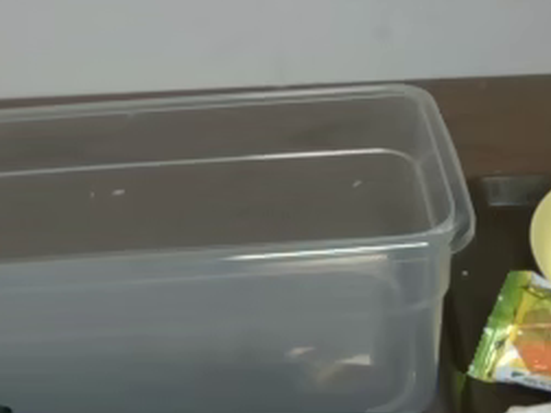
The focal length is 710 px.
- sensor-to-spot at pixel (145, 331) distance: 259 millimeters.
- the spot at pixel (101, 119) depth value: 352 millimeters.
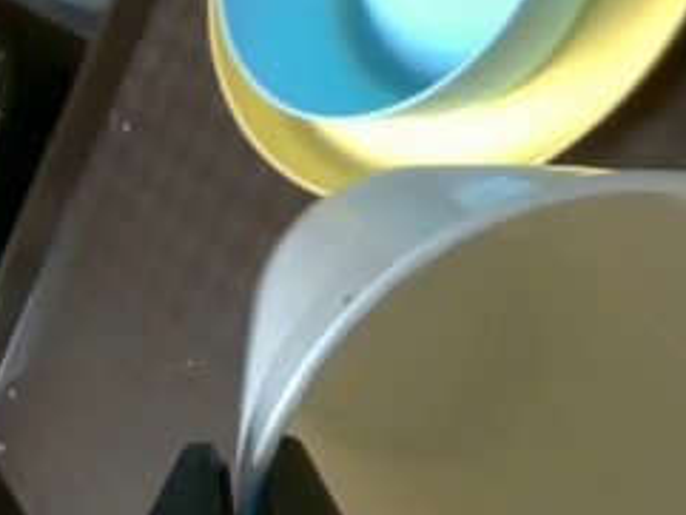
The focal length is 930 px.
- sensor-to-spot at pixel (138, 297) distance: 377 millimeters.
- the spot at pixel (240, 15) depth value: 291 millimeters.
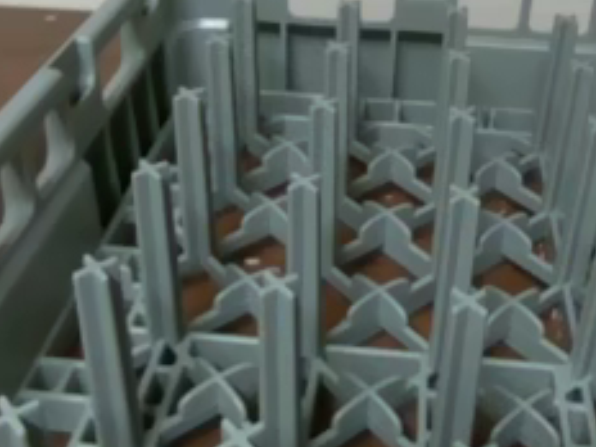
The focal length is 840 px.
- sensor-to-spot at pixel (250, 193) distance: 414 millimeters.
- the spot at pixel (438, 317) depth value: 304 millimeters.
